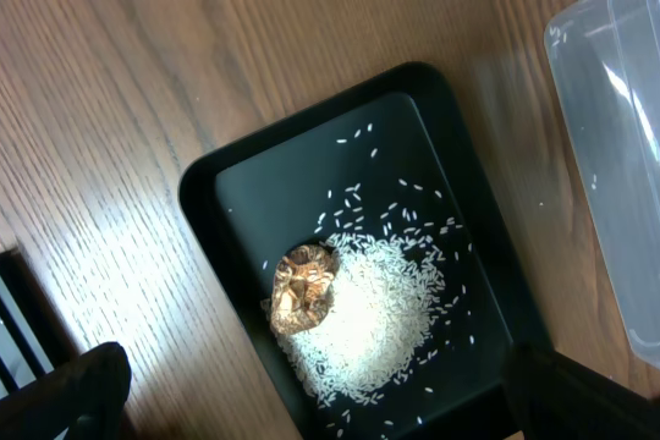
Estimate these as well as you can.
Robot self-check: advance 30 cm in gripper direction; still short of the black tray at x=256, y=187? -> No.
so is the black tray left of the tool tip or what -> Yes.
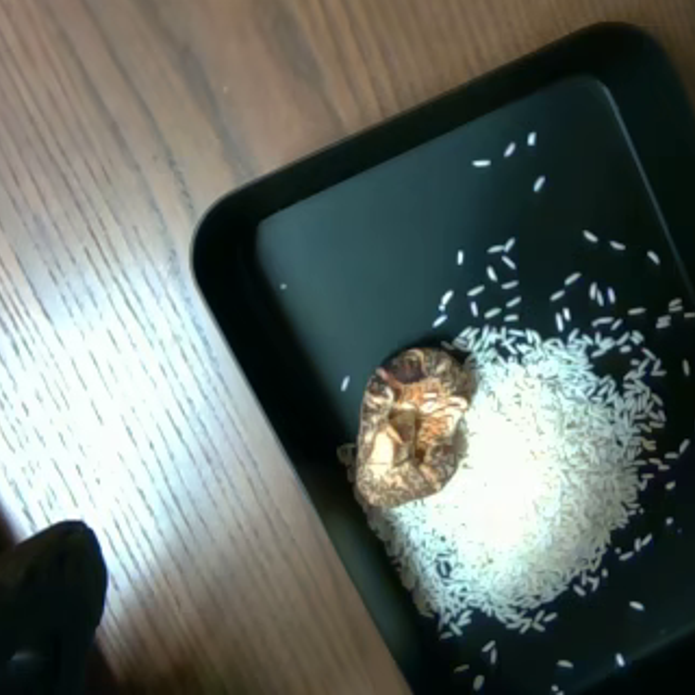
Robot self-check: advance 30 cm in gripper direction; still short of the black tray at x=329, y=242? -> No.
so is the black tray left of the tool tip or what -> Yes.
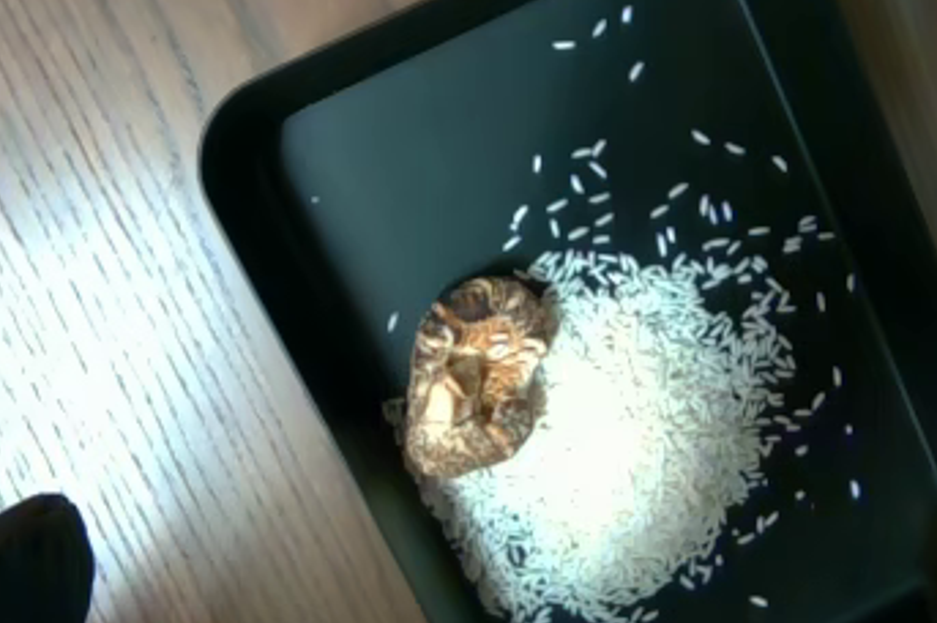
Robot self-check: advance 10 cm in gripper direction; still short of the black tray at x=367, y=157? -> Yes.
so is the black tray left of the tool tip or what -> Yes.
